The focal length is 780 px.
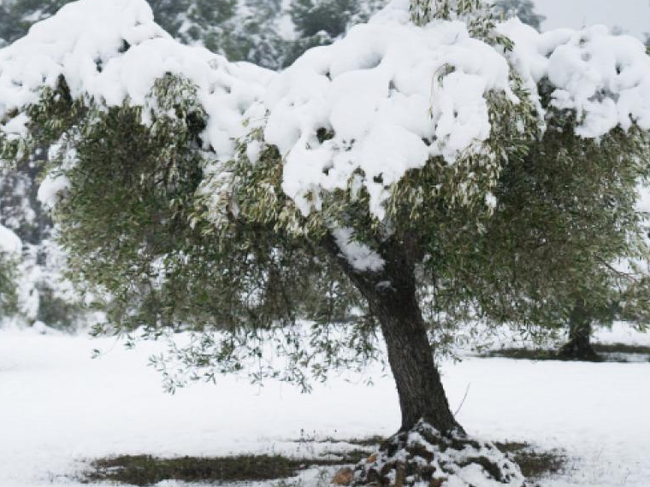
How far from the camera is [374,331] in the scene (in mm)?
10551

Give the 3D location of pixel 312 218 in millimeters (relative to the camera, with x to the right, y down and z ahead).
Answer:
(-98, -201, 6211)

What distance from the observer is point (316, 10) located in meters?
43.7

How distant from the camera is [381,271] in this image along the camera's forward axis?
8582mm

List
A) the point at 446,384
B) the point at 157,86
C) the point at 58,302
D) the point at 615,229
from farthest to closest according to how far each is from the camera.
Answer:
the point at 58,302, the point at 446,384, the point at 615,229, the point at 157,86

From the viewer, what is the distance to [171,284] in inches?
356

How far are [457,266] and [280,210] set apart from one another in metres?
2.08

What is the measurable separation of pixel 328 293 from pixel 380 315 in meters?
2.36

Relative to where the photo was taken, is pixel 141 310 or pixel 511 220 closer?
pixel 511 220

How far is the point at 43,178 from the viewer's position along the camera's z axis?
959 cm

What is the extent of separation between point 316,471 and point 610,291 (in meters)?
4.16

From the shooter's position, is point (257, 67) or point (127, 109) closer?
point (127, 109)

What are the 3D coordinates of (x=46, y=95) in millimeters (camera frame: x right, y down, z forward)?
(-2777, -1481, 7812)

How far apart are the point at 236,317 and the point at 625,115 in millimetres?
5005

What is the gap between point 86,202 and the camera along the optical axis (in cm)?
866

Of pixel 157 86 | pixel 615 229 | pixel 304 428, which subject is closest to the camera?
pixel 157 86

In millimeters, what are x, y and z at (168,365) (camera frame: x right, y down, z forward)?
(-4607, 3577, 23071)

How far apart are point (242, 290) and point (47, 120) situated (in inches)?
115

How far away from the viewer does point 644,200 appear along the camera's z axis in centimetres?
2009

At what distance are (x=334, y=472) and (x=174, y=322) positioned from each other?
9.00 feet

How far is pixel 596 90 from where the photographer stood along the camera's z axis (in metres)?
7.28

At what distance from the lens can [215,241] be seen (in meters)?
8.52

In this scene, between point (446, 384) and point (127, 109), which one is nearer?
point (127, 109)
